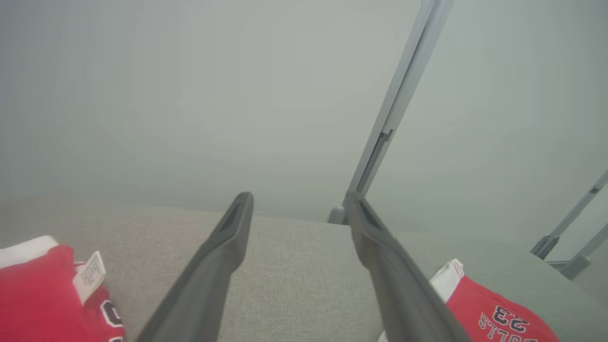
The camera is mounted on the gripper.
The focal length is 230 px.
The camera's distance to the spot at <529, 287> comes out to 40.0 centimeters.
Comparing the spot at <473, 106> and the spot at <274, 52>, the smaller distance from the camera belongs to the spot at <274, 52>.
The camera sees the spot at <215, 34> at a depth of 44.6 centimeters.
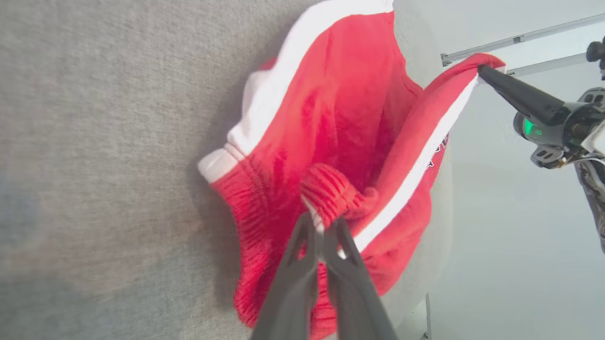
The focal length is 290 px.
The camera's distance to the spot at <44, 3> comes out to 11.2 centimeters.
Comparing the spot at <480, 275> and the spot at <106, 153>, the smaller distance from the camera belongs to the spot at <106, 153>.
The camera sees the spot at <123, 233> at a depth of 12.5 centimeters.
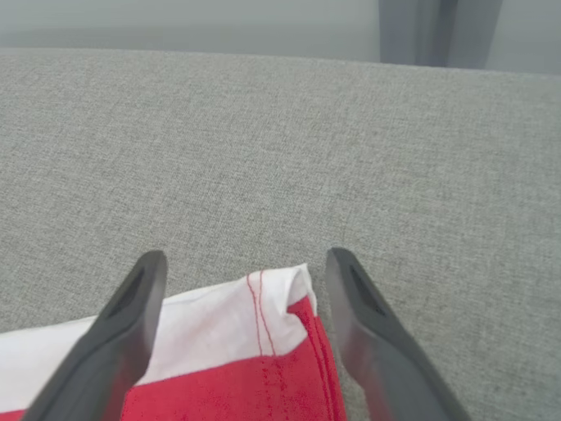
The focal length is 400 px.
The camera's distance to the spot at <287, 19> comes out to 45.4 centimeters.
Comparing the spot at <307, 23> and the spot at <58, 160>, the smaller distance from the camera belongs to the spot at <58, 160>.
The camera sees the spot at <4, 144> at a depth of 23.4 centimeters.
